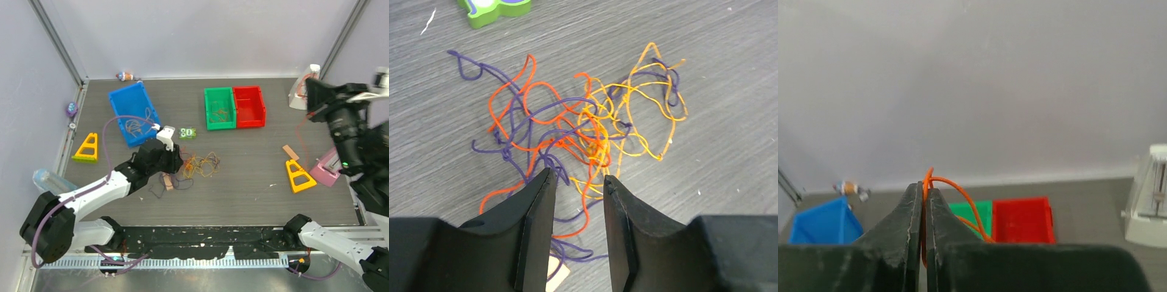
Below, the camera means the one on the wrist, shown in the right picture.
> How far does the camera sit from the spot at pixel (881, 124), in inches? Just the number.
32.7
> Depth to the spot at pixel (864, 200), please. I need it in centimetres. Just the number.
95.1
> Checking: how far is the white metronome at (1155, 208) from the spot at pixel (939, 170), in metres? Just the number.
0.518
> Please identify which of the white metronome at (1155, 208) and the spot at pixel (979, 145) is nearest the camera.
white metronome at (1155, 208)
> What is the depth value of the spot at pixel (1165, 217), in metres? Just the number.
0.627
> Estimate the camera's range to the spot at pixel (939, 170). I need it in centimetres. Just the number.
91.0
